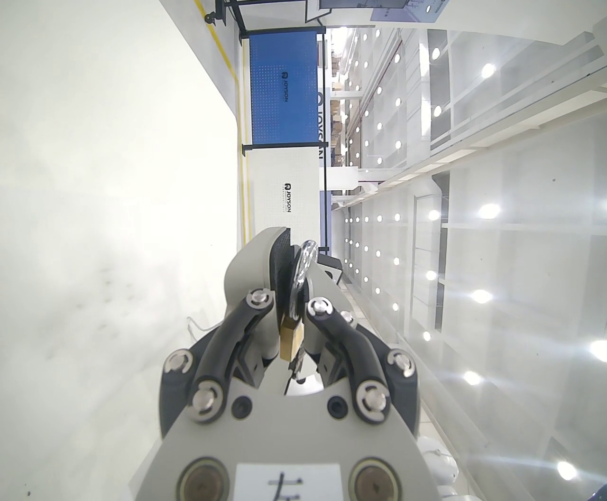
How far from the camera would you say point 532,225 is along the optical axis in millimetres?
3121

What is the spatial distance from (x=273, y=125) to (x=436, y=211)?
395.5 centimetres

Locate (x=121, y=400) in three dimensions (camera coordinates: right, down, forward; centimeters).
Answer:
(-19.2, 16.5, 23.6)

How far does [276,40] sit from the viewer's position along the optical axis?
2656mm

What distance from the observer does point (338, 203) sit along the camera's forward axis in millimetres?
7432

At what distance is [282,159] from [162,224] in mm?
2823

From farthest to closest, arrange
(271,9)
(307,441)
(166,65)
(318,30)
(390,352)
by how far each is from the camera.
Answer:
(318,30) → (271,9) → (166,65) → (390,352) → (307,441)

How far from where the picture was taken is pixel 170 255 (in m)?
0.33

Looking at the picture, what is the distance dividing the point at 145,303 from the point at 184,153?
0.23m

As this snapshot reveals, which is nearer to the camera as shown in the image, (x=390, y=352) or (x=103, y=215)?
(x=390, y=352)

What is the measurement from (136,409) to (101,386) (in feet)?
0.26

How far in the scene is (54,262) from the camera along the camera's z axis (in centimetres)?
16.4

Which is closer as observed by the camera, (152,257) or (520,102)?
(152,257)

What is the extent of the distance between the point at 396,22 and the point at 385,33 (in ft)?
10.80

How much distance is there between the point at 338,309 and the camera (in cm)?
10.1

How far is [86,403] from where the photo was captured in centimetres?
19.1

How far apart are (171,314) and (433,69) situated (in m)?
6.30

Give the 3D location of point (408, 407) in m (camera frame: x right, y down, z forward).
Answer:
(0.033, 0.045, 0.063)

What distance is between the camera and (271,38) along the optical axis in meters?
2.66

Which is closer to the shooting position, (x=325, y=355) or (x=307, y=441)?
(x=307, y=441)

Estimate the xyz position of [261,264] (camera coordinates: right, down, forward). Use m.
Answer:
(-0.015, 0.006, 0.102)

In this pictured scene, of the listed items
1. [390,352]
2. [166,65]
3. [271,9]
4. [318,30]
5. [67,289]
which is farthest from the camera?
[318,30]

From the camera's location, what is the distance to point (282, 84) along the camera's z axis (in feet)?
8.98
